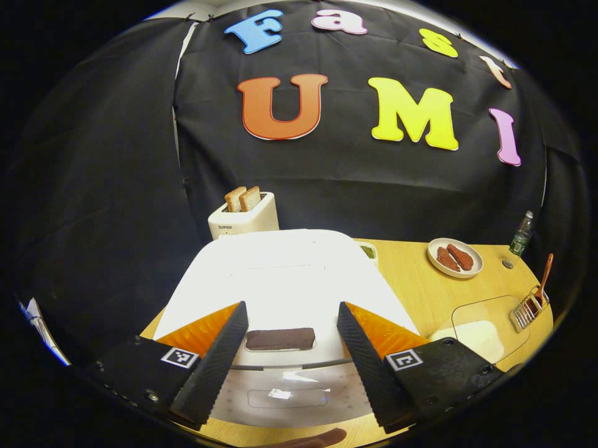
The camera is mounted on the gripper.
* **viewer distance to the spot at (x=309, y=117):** 57 centimeters
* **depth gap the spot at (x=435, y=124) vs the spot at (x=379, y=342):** 40 centimeters
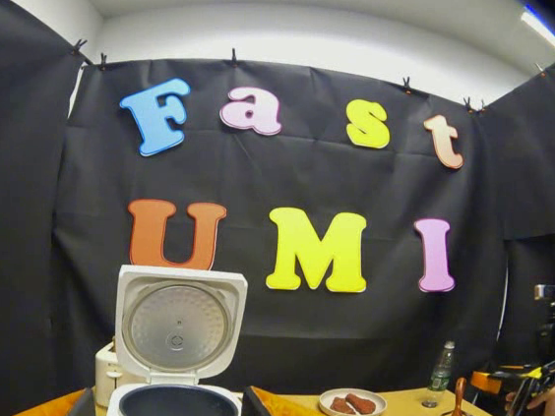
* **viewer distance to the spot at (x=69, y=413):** 8 centimeters
